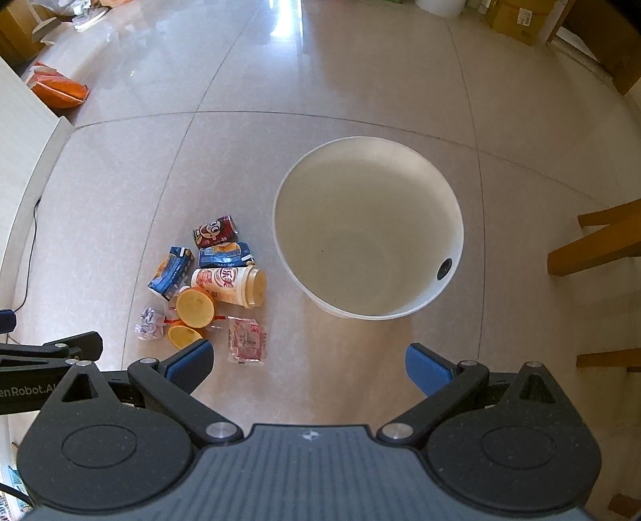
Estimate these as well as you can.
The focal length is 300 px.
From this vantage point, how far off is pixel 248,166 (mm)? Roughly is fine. The camera sees pixel 248,166 at a depth of 611 millimetres.
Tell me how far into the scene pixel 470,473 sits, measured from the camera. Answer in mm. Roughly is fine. Measured from the camera, pixel 470,473 is 41 millimetres away.
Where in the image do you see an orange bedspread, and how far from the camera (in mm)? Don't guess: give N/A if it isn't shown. N/A
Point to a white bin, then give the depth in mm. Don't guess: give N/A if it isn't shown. 369,237, 543 millimetres
